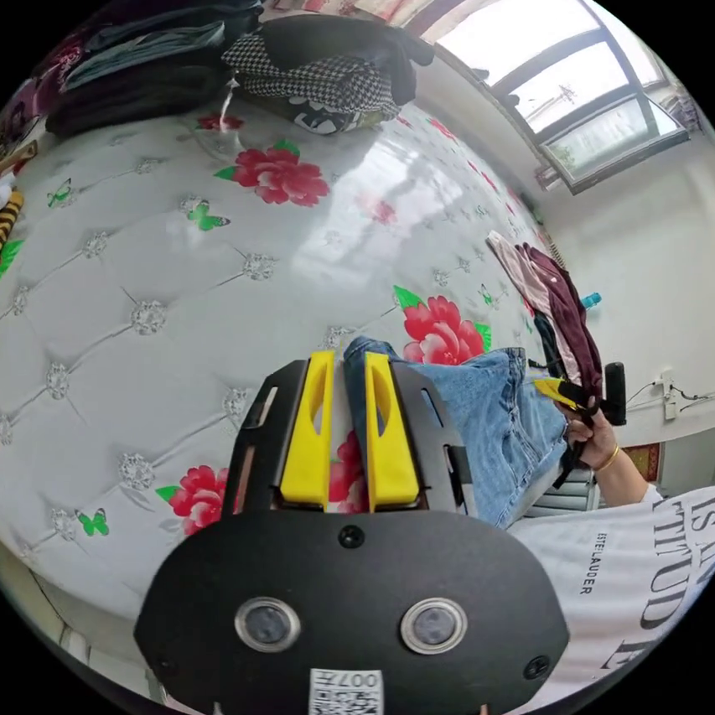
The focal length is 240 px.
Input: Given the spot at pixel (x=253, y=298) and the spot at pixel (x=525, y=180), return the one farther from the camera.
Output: the spot at pixel (x=525, y=180)
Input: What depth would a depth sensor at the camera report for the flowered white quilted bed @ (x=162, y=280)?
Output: 169 mm
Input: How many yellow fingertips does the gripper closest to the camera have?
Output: Two
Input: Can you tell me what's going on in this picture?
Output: A black gripper with yellow tips is held over a shiny floral-patterned surface near a piece of blue denim clothing, while a person holds another yellow-tipped device on the right and piles of folded clothes sit at the back.
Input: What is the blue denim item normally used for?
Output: Wearing as clothing
